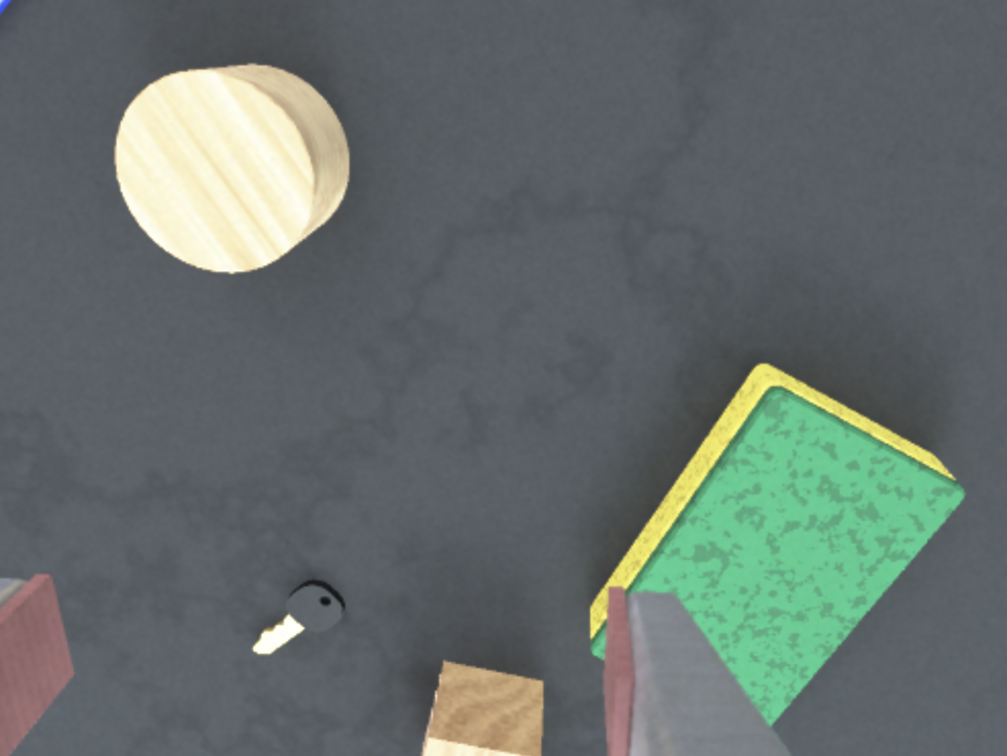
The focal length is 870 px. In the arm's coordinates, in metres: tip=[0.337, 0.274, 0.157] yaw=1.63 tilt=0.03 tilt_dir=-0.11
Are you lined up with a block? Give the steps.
Block: pixel (481, 750)
Going straight down, the gripper lands at: (462, 305)
Offset right in the picture ≈ 0.007 m
Offset up in the picture ≈ -0.140 m
Picture right, in the arm's axes = (cos(yaw), sin(yaw)) = (cos(1.63), sin(1.63)) = (-0.059, 0.998)
Picture up, in the arm's axes = (-sin(yaw), cos(yaw)) = (-0.998, -0.059)
Move = offset right · picture right + offset up · picture up = 0.007 · (-0.059, 0.998) + (-0.140) · (-0.998, -0.059) = (0.139, 0.015) m
Target = tip + move = (0.337, 0.274) + (0.139, 0.015) = (0.476, 0.289) m
Length of the move = √(0.139² + 0.015²) = 0.140 m
Lined up (within 0.02 m)? 0.140 ≥ 0.02, so no
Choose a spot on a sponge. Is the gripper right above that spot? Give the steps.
Sponge: pixel (785, 532)
Going straight down, the gripper lands at: (462, 305)
Offset right in the picture ≈ 0.100 m
Offset up in the picture ≈ -0.062 m
Picture right, in the arm's axes = (cos(yaw), sin(yaw)) = (cos(1.63), sin(1.63)) = (-0.059, 0.998)
Picture up, in the arm's axes = (-sin(yaw), cos(yaw)) = (-0.998, -0.059)
Move = offset right · picture right + offset up · picture up = 0.100 · (-0.059, 0.998) + (-0.062) · (-0.998, -0.059) = (0.056, 0.103) m
Target = tip + move = (0.337, 0.274) + (0.056, 0.103) = (0.393, 0.377) m
Length of the move = √(0.056² + 0.103²) = 0.117 m
Lined up (within 0.02 m)? 0.117 ≥ 0.02, so no
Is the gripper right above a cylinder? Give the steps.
Cylinder: pixel (231, 164)
Going straight down, the gripper lands at: (462, 305)
Offset right in the picture ≈ -0.050 m
Offset up in the picture ≈ 0.045 m
Picture right, in the arm's axes = (cos(yaw), sin(yaw)) = (cos(1.63), sin(1.63)) = (-0.059, 0.998)
Picture up, in the arm's axes = (-sin(yaw), cos(yaw)) = (-0.998, -0.059)
Move = offset right · picture right + offset up · picture up = -0.050 · (-0.059, 0.998) + 0.045 · (-0.998, -0.059) = (-0.042, -0.053) m
Target = tip + move = (0.337, 0.274) + (-0.042, -0.053) = (0.295, 0.221) m
Length of the move = √((-0.042)² + (-0.053)²) = 0.068 m
Lined up (within 0.02 m)? 0.068 ≥ 0.02, so no
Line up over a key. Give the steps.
Key: pixel (305, 613)
Going straight down, the gripper lands at: (462, 305)
Offset right in the picture ≈ -0.058 m
Offset up in the picture ≈ -0.112 m
Picture right, in the arm's axes = (cos(yaw), sin(yaw)) = (cos(1.63), sin(1.63)) = (-0.059, 0.998)
Picture up, in the arm's axes = (-sin(yaw), cos(yaw)) = (-0.998, -0.059)
Move = offset right · picture right + offset up · picture up = -0.058 · (-0.059, 0.998) + (-0.112) · (-0.998, -0.059) = (0.115, -0.051) m
Target = tip + move = (0.337, 0.274) + (0.115, -0.051) = (0.452, 0.223) m
Length of the move = √(0.115² + (-0.051)²) = 0.126 m
Lined up before the move (within 0.02 m)? 0.126 ≥ 0.02, so no
